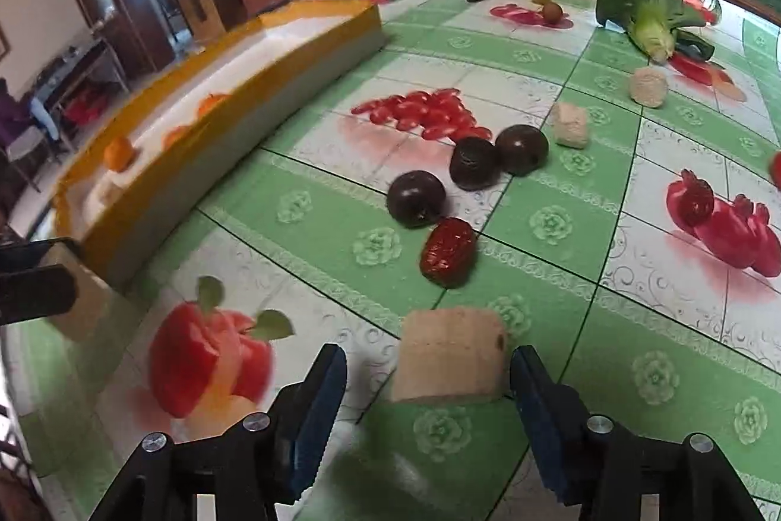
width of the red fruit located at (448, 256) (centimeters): 2.1
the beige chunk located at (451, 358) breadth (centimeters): 3.3
